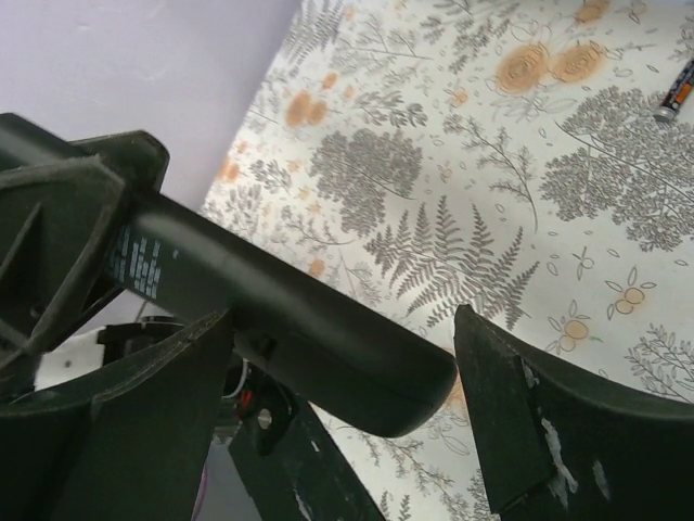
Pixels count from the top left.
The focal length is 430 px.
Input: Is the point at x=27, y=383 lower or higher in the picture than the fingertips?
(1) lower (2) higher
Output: 1
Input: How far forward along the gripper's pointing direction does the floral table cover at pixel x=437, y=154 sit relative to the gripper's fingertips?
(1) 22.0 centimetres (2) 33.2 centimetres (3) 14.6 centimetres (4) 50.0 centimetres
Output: 1
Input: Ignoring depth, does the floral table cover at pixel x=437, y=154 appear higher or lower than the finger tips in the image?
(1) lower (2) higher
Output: 2
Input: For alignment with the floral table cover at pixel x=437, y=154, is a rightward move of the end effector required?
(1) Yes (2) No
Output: 1
